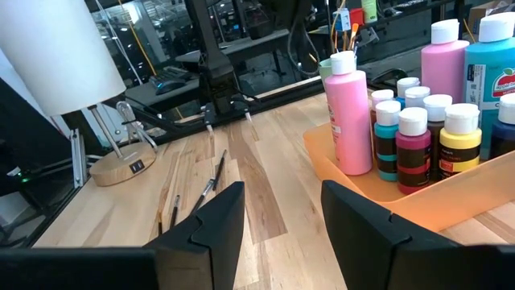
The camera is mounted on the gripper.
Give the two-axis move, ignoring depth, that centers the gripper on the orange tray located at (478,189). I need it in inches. 7.4 inches to the right, 2.6 inches down
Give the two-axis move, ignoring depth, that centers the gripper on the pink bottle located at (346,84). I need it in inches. 3.4 inches to the right, 0.6 inches up
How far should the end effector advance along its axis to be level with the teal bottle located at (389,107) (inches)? 7.8 inches
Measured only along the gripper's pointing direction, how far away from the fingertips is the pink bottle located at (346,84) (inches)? 8.5 inches
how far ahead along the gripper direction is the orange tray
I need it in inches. 4.4 inches
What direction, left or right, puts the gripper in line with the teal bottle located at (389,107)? right
